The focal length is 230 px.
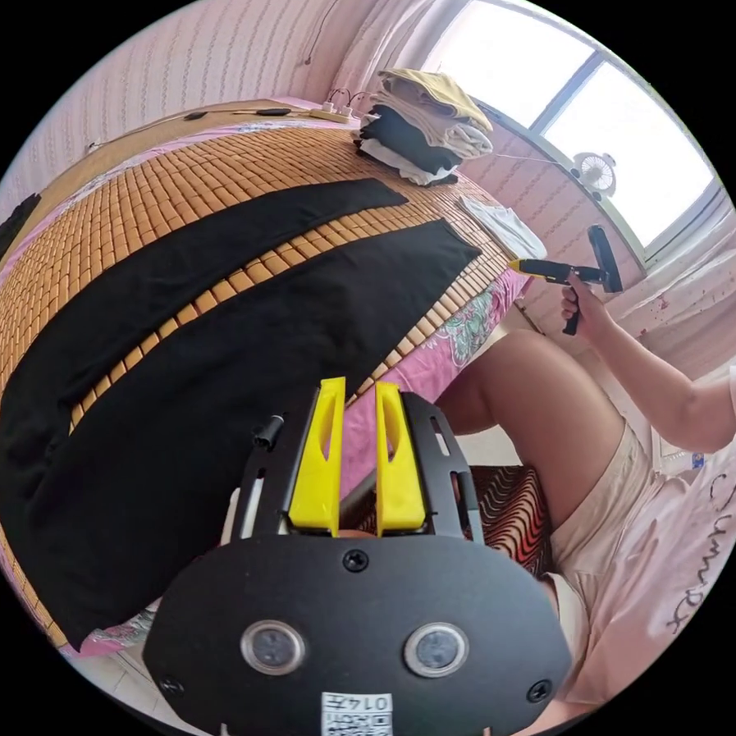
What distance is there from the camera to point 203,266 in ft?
0.844

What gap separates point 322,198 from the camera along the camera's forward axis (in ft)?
1.292

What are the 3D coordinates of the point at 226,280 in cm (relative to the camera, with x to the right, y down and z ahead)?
(-19.1, -12.1, 26.8)

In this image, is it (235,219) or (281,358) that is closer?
(281,358)

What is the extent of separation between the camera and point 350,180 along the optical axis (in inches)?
18.42

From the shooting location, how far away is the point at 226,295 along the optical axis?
0.258 meters

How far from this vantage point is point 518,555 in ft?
0.799

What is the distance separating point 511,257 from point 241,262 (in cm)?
68.8

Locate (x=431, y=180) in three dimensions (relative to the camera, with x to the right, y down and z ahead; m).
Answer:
(0.196, -0.583, 0.570)

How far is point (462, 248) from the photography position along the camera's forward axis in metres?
0.482

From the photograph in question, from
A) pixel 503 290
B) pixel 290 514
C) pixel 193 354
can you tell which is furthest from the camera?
pixel 503 290

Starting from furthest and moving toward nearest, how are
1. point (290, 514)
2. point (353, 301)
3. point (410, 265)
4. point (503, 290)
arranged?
1. point (503, 290)
2. point (410, 265)
3. point (353, 301)
4. point (290, 514)

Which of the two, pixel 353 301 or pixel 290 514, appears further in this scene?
pixel 353 301

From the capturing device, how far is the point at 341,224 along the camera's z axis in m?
0.377

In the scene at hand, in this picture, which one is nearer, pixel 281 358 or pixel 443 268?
pixel 281 358

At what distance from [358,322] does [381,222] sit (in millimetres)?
272

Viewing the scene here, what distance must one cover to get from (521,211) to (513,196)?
0.121m

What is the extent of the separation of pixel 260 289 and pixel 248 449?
195mm

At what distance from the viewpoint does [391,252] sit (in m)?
0.376

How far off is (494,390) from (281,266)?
440 millimetres

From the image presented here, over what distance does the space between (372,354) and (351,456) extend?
0.123 meters

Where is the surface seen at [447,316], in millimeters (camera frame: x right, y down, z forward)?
(132, -86, 367)

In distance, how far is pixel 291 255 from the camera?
31.3cm
